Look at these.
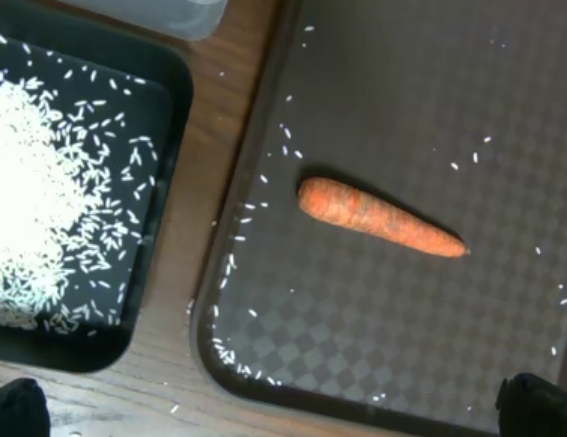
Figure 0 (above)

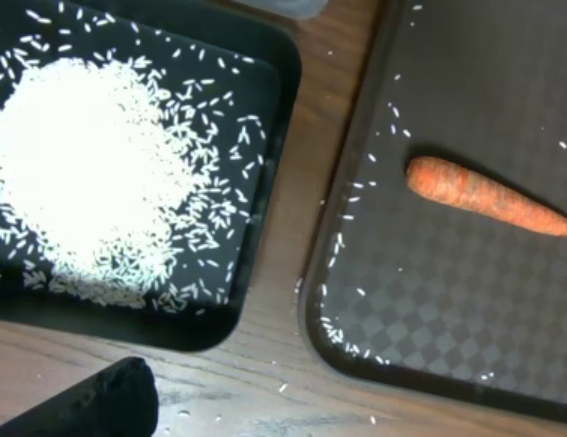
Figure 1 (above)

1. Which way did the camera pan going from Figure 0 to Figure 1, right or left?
Left.
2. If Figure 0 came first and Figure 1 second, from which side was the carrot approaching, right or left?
Left.
